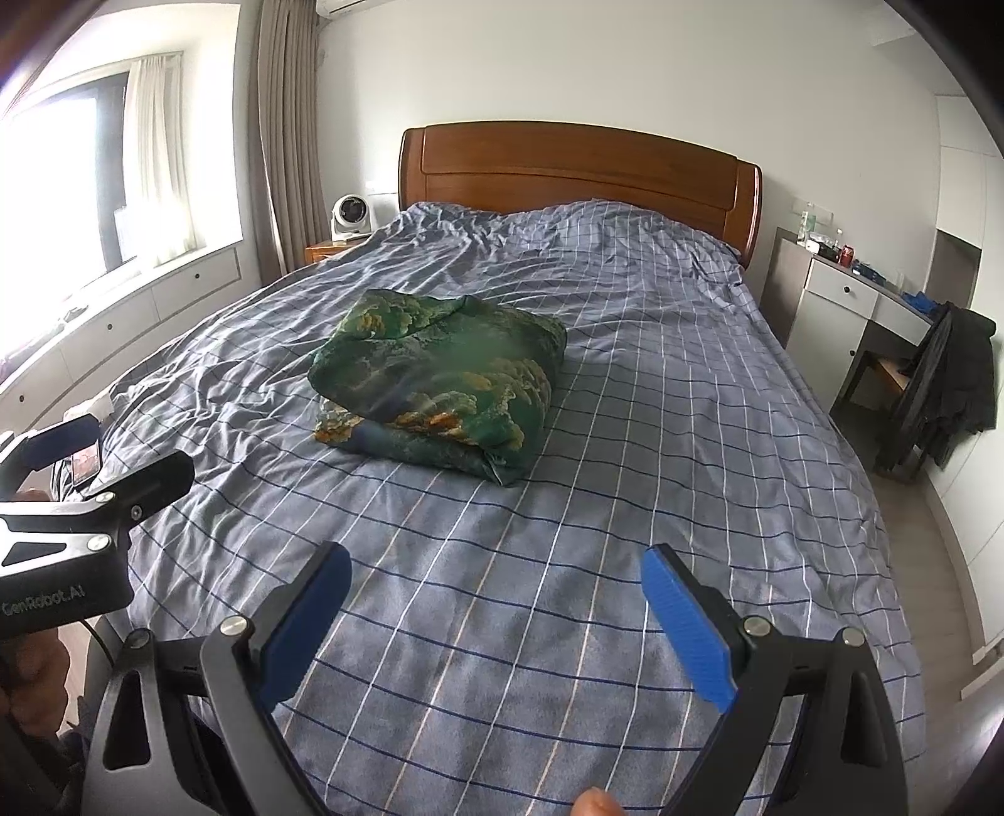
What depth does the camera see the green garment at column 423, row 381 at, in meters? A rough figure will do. 0.42m.
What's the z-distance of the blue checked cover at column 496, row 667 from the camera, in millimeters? 248mm.
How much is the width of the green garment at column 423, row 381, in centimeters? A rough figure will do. 28cm.
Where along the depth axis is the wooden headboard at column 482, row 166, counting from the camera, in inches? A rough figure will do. 60in.
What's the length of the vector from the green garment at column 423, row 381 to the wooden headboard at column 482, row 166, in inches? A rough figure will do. 65in.
